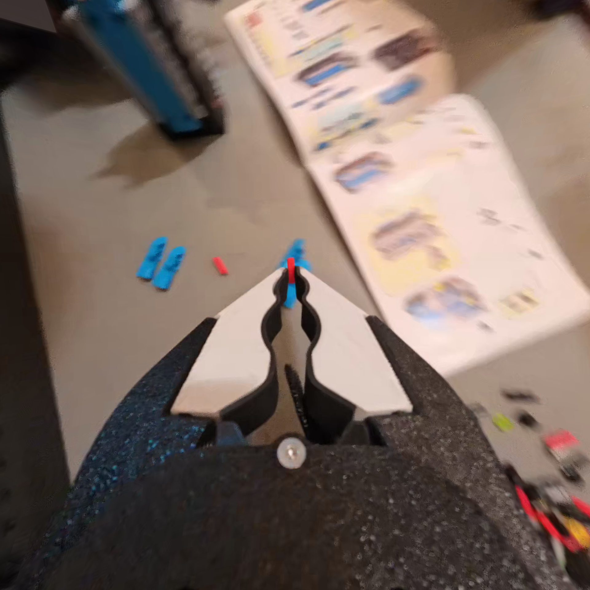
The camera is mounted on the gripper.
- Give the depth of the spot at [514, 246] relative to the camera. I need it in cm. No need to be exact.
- About 17 cm.
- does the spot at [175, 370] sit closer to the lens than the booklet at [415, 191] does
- Yep
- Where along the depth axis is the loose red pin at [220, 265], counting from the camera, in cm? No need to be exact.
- I'd estimate 20 cm.
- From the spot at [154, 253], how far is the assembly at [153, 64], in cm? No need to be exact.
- Around 12 cm.
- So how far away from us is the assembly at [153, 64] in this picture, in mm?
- Close to 153 mm.
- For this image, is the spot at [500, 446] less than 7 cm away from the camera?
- Nope
